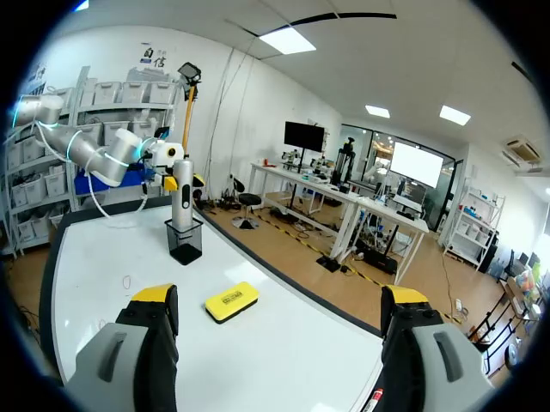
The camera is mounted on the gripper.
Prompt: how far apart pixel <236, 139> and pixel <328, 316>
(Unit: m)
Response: 2.93 metres

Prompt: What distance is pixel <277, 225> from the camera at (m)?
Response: 2.55 metres

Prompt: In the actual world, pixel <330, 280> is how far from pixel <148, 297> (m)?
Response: 1.77 metres

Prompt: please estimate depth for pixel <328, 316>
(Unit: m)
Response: 0.34 metres

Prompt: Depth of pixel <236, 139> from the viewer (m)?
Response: 2.78 metres

